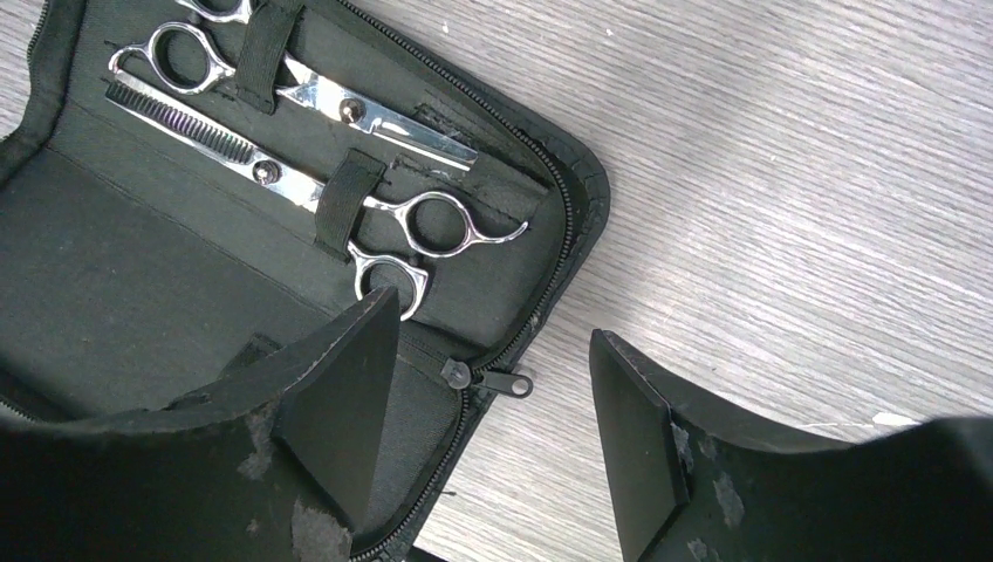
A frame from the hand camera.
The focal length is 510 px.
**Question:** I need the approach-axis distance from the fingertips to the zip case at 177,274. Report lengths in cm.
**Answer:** ~4.7 cm

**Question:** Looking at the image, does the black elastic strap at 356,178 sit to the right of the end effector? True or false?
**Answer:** false

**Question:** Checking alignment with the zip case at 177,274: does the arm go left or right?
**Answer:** left

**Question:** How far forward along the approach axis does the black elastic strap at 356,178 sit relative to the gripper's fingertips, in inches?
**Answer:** ~2.6 in

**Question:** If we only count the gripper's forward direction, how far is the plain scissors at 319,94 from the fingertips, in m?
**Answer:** ~0.085 m

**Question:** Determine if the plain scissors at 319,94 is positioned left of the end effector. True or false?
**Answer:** true

